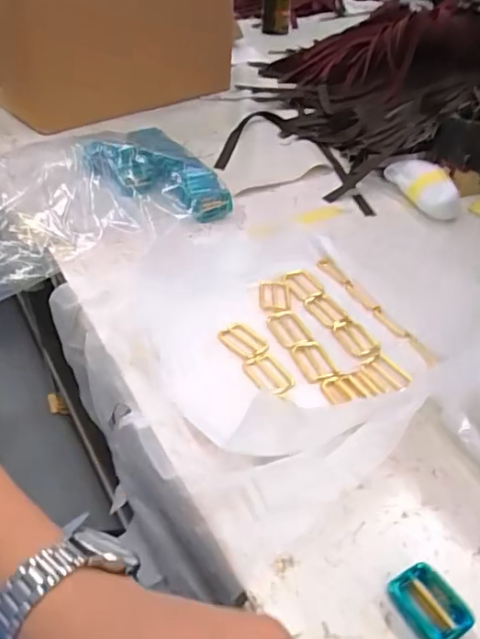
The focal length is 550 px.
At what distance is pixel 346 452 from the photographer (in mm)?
375

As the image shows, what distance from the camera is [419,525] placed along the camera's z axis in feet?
1.234

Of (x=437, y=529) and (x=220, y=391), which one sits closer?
(x=437, y=529)

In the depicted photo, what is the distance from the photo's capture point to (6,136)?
855mm

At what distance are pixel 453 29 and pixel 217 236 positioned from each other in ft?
1.993

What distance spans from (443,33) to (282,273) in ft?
2.023

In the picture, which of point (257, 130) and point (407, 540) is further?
point (257, 130)

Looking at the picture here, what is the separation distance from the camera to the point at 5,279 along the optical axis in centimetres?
56.1

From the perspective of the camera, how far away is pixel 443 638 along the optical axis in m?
0.308

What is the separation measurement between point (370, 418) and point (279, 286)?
21.1cm

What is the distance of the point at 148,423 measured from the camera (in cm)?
42.8

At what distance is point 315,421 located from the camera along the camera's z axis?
386mm

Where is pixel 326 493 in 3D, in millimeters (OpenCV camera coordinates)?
(58, 117, 363)

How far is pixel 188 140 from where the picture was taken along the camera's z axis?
83.1cm

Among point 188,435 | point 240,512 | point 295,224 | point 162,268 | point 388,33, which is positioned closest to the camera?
point 240,512

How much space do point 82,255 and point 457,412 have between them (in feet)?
1.329

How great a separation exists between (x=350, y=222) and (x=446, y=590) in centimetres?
45.4

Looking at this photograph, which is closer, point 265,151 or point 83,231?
point 83,231

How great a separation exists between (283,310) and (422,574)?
27.4cm

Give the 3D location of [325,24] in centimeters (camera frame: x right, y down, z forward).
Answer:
(21.2, -73.4, 138.7)

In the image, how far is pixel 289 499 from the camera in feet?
1.184

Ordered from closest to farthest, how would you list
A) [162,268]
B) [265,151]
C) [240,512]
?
[240,512], [162,268], [265,151]

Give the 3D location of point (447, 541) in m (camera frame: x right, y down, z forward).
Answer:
(0.142, 0.152, 0.367)
